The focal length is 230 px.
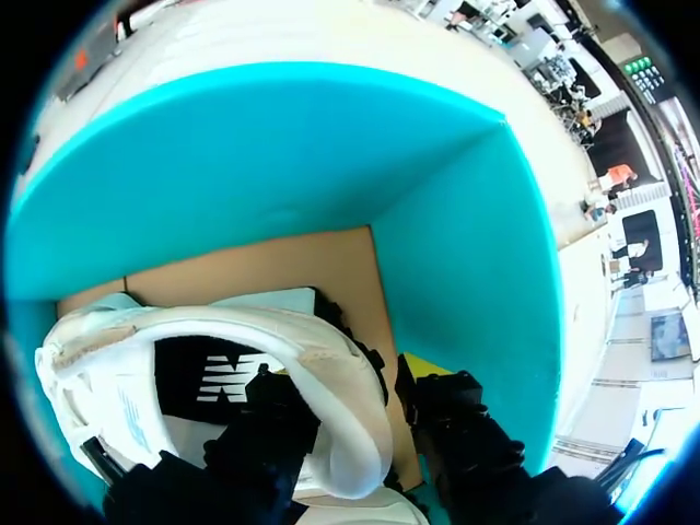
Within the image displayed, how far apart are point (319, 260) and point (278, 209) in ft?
0.211

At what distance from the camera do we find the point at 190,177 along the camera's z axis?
0.054 m

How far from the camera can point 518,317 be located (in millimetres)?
74

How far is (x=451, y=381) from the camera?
7.6 centimetres

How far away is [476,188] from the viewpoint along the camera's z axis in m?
0.082

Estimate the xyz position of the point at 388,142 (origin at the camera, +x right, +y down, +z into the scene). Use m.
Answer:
(0.008, -0.043, 0.070)

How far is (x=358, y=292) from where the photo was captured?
17.3cm

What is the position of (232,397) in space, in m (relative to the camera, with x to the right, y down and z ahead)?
(-0.074, 0.071, 0.098)

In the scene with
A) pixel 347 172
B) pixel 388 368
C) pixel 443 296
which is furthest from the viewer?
pixel 388 368

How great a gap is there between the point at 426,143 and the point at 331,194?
5.1cm

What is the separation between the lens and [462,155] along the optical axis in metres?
0.083

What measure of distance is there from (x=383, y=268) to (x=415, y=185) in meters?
0.074

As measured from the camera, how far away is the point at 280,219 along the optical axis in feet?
0.393

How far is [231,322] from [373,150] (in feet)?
0.248

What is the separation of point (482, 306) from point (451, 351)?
1.52 inches

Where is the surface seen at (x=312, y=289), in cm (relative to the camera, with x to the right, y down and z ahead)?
(-3.6, 1.4, 15.4)

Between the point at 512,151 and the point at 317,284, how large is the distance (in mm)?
143

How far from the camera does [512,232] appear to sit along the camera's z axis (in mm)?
71

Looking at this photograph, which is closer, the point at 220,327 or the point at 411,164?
the point at 220,327

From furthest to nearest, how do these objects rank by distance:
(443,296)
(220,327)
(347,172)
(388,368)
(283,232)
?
(388,368)
(283,232)
(443,296)
(347,172)
(220,327)

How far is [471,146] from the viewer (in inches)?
3.01

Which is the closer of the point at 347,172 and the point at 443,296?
the point at 347,172

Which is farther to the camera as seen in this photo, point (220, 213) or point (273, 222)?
point (273, 222)
